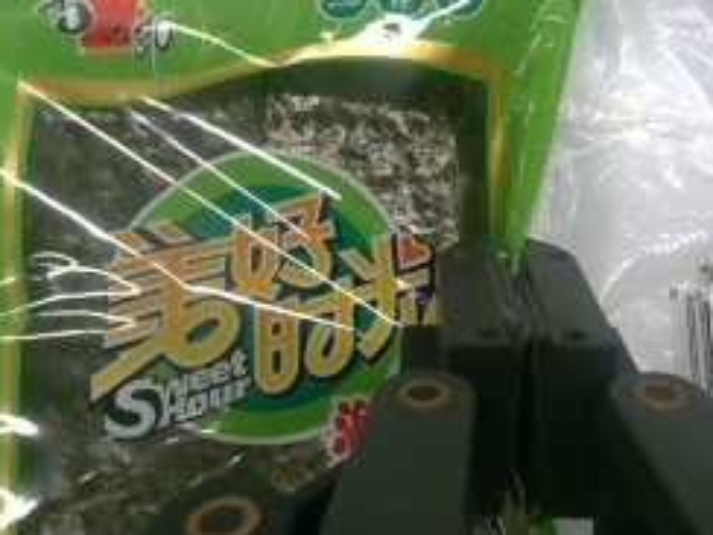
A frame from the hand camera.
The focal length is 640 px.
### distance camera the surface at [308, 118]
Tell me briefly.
About 9.9 cm from the camera.

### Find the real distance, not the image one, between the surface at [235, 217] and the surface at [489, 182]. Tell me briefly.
About 3.9 cm, straight-line.

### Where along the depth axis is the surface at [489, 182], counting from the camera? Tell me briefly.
It's 9.7 cm away.

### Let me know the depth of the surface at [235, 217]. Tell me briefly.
It's roughly 9.8 cm from the lens.

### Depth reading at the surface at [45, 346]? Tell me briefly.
9.9 cm or so.

